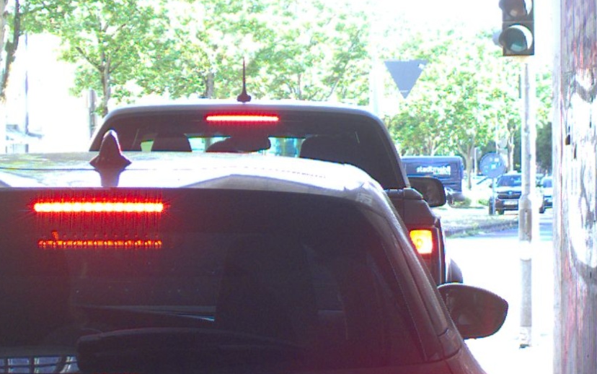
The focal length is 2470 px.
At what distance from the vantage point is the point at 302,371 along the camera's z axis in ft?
14.7

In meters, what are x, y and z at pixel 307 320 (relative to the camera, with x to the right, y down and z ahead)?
(0.02, 0.25, 4.59)

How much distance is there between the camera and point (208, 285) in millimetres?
4805

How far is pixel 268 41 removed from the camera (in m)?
78.2

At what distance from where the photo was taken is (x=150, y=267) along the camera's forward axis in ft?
15.7

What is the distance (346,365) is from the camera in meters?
4.49

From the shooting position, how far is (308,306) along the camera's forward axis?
14.9ft

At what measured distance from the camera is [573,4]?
15.7 metres

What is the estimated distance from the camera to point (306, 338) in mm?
4512

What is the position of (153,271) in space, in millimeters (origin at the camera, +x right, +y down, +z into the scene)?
(-282, 163, 4809)

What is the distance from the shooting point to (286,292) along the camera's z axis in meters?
4.64
